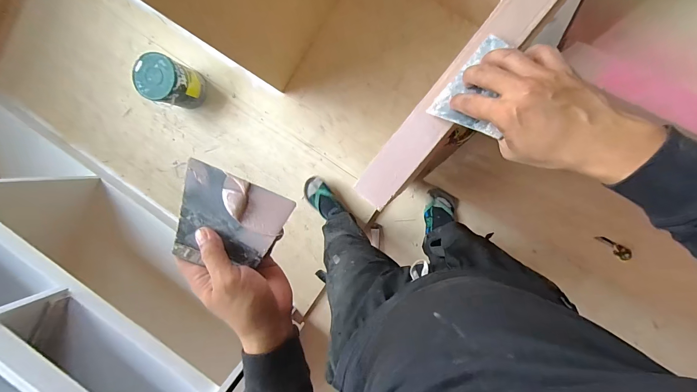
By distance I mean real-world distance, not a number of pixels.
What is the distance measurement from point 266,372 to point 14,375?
73.8 centimetres

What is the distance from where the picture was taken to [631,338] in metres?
1.180

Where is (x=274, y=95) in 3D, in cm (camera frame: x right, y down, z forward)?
(-29.9, -40.5, 126.6)

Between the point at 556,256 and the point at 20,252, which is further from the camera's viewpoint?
the point at 556,256

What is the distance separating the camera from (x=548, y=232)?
118.6cm

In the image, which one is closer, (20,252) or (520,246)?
(20,252)

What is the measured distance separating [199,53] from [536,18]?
120.1cm

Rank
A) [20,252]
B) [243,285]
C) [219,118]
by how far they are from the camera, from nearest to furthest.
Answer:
[243,285] → [20,252] → [219,118]

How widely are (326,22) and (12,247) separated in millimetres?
1123

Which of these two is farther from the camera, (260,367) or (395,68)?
(395,68)

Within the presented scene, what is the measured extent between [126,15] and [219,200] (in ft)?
4.446

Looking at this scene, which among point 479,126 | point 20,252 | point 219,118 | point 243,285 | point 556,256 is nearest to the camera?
point 243,285

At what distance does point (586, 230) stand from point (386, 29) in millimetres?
1016

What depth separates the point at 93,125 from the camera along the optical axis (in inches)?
50.91

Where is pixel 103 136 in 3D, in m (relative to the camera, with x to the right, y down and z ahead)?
(-1.019, -0.246, 1.308)

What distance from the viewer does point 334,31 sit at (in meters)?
1.118

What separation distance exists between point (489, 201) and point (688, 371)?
0.874 metres

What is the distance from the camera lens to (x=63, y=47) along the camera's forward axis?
1265mm

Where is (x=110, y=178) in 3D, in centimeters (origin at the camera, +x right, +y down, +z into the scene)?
(-98.2, -7.2, 129.8)

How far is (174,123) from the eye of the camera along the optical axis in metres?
1.359

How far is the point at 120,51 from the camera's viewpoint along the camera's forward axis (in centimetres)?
125.8

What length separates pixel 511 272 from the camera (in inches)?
18.83

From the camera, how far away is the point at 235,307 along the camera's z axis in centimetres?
29.3
